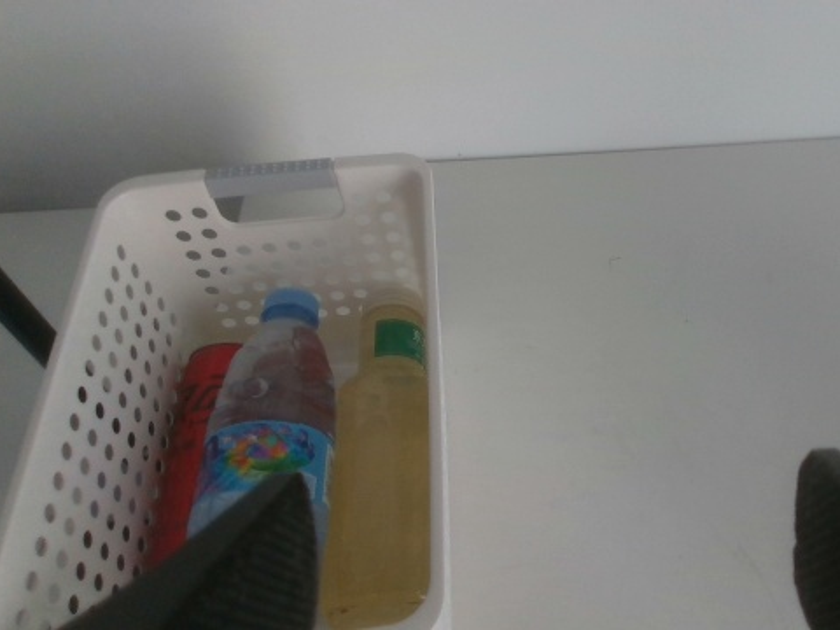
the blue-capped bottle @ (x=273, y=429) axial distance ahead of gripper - 23.7 centimeters.
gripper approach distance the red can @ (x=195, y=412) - 31.9 centimeters.
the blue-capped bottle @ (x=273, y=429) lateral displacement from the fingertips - 13.1 centimeters to the left.
